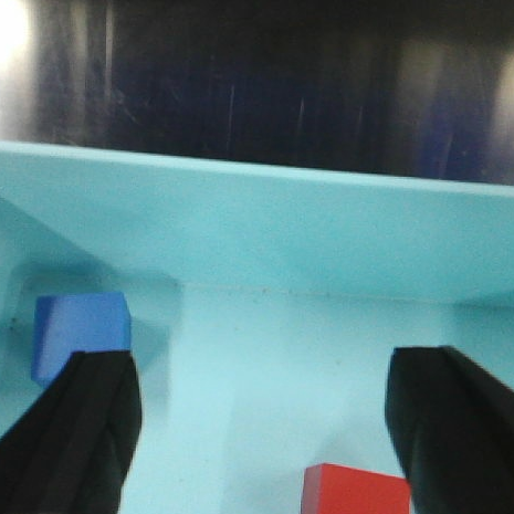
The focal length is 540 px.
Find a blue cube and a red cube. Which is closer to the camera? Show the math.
Blue cube: at (84, 322), depth ~ 22.9 cm
Red cube: at (337, 493), depth ~ 20.8 cm
Comparison: 20.8 < 22.9
Answer: red cube
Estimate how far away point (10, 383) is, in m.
0.25
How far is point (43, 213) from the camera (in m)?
0.22
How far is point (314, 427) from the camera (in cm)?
25.3
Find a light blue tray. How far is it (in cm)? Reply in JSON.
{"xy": [273, 283], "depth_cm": 27.6}
